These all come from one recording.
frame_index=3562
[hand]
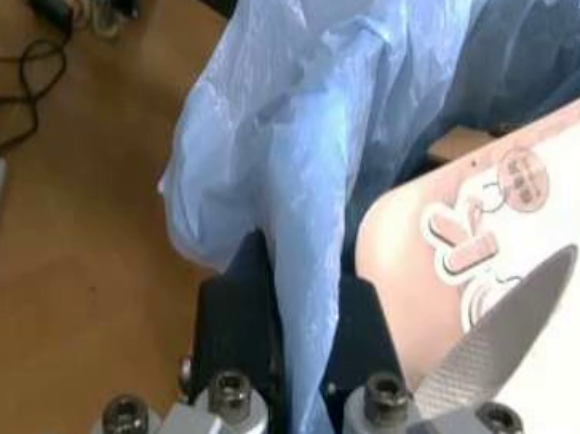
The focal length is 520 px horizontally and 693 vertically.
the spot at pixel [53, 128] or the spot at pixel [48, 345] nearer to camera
The nearer one is the spot at pixel [48, 345].

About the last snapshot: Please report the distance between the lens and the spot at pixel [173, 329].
Its depth is about 40 in.

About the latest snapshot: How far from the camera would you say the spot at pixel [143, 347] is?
Roughly 38 in from the viewpoint.

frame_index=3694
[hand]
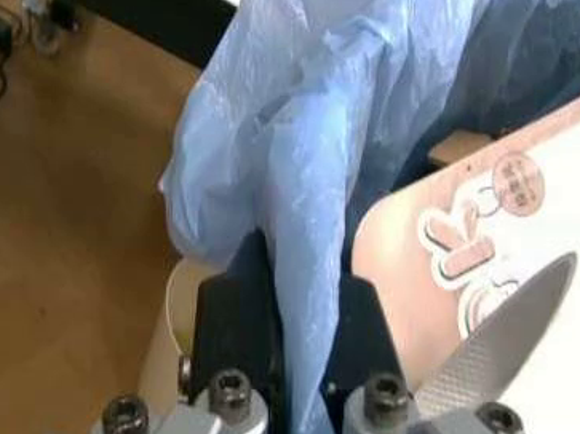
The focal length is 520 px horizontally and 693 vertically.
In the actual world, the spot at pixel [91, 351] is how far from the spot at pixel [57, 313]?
I get 3 in.

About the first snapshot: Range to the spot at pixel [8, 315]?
34 in.

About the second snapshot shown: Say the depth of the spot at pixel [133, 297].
Roughly 41 in.

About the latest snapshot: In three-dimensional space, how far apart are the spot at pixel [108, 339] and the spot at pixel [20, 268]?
My estimate is 8 in.

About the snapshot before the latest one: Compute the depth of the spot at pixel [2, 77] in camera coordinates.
Depth: 43 in.

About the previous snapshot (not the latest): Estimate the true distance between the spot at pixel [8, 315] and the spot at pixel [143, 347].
I'd say 10 in.

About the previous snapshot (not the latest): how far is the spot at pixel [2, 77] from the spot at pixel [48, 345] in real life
The distance is about 20 in.

